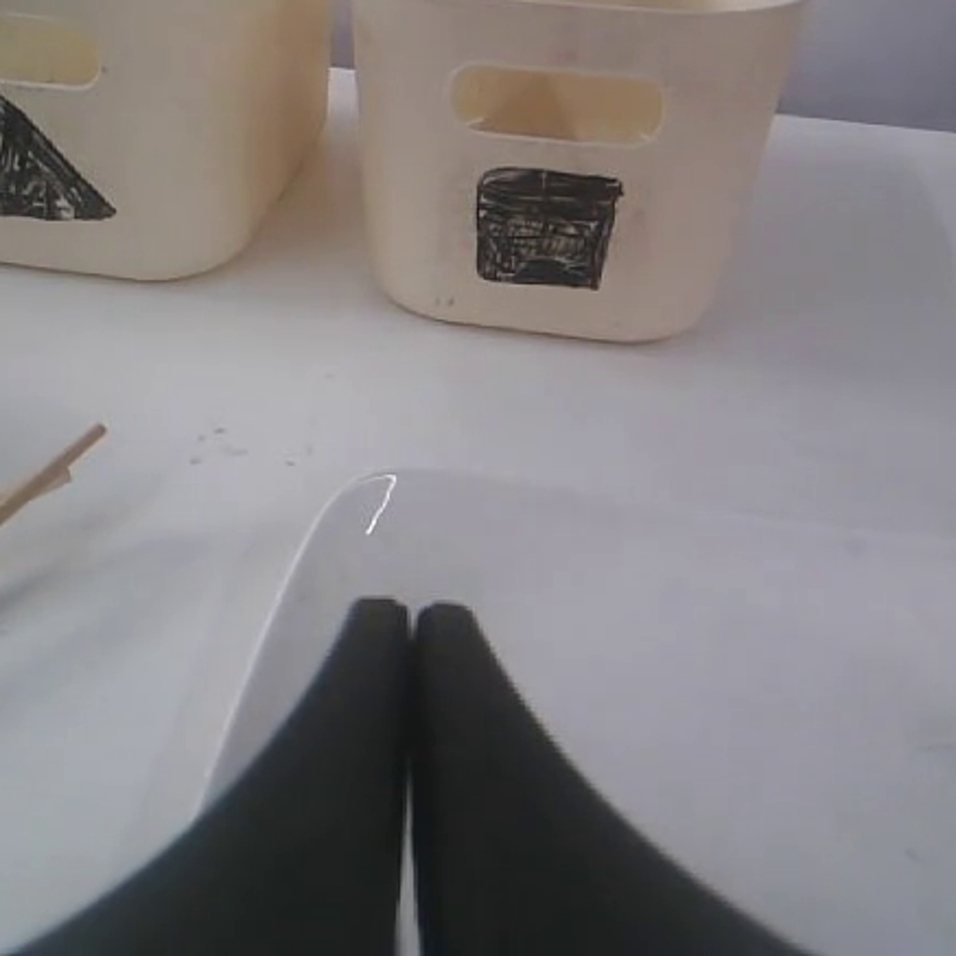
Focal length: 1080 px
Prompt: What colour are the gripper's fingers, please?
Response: The gripper's fingers are black.

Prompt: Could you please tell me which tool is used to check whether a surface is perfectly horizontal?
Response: A spirit level

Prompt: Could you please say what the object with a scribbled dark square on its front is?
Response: A plastic storage bin

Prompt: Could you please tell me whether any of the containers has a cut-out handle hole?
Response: Yes, there is a container with a cut-out handle hole.

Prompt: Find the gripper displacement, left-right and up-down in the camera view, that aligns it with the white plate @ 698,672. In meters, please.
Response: Right: 0.090m and down: 0.125m

